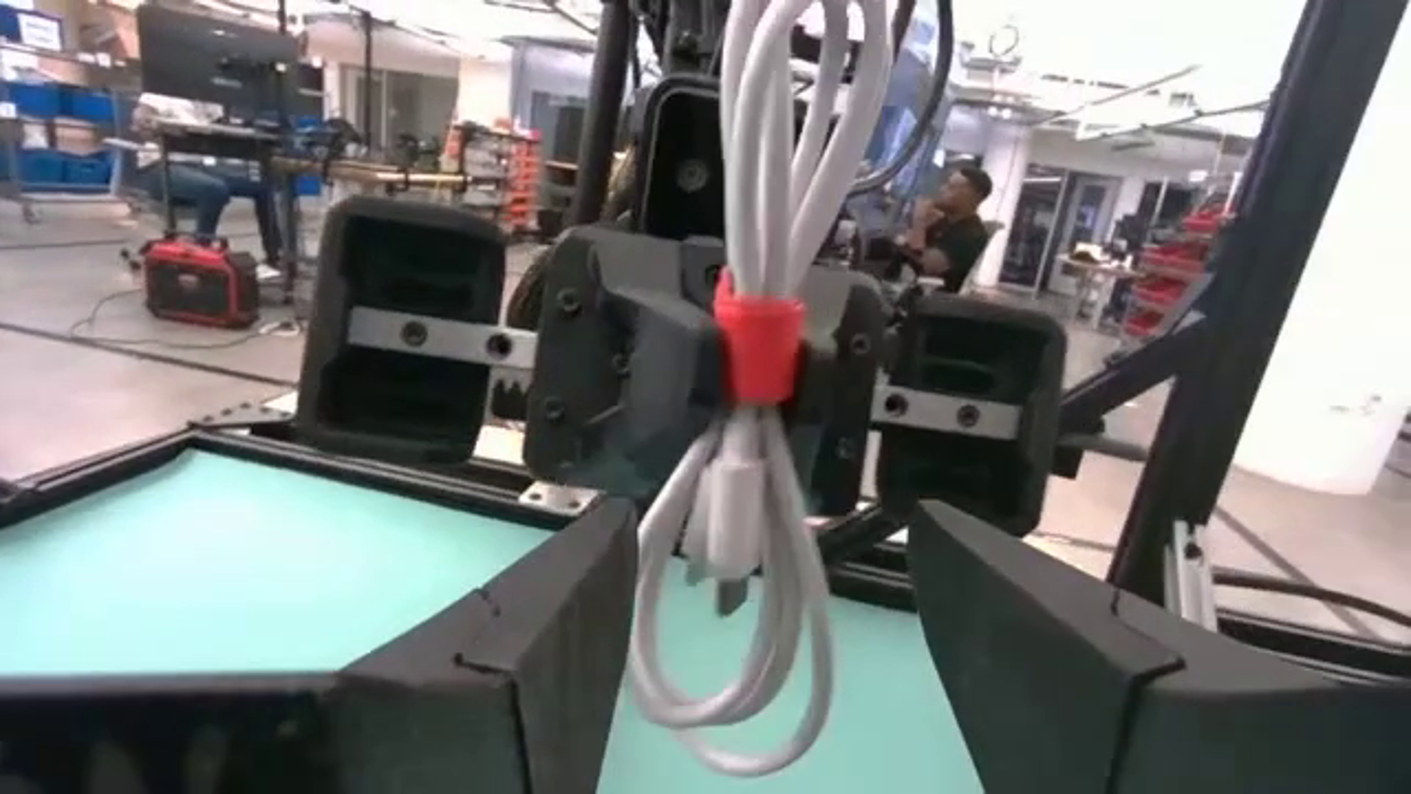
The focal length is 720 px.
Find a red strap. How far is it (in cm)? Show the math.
Pixel: (761, 320)
Opposite edges: (748, 404), (760, 297)
Apparent size = √((760 - 748)² + (404 - 297)²) = 108 px
Real size ≈ 1.7 cm
Distance = focal length × real size / apparent size = 720 × 1.7 / 108 = 11.3 cm
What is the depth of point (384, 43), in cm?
475.3
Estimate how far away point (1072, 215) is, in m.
4.62
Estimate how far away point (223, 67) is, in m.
3.68
